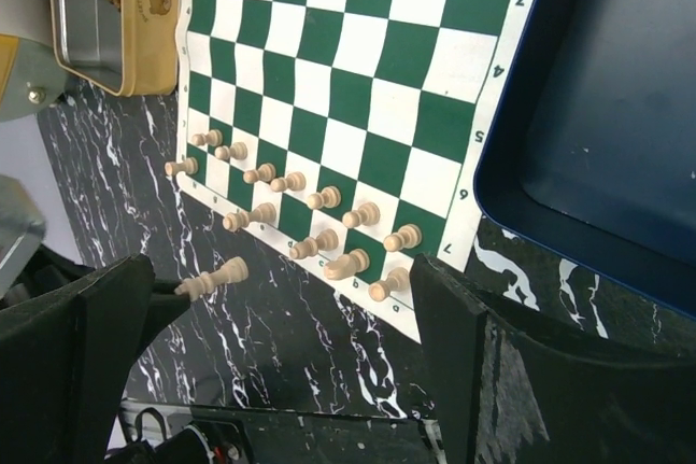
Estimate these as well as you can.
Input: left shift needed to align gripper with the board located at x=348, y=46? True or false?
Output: False.
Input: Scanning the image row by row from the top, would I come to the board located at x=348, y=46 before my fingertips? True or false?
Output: True.
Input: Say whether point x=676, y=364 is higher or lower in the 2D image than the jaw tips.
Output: Lower.
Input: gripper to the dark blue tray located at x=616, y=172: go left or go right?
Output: right
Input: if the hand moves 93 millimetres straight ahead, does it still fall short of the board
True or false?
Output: True.
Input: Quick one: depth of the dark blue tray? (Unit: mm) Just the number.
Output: 224
